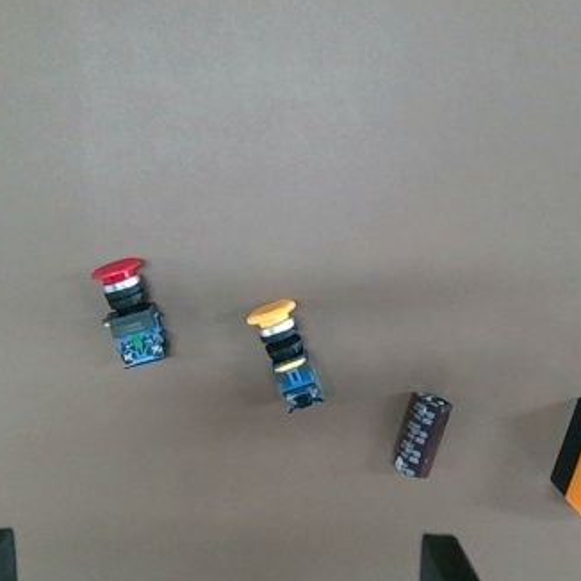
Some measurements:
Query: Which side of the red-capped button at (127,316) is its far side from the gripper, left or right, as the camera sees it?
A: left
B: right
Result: A: left
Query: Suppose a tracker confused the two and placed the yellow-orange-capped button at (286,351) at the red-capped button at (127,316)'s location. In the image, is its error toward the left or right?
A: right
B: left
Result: B: left
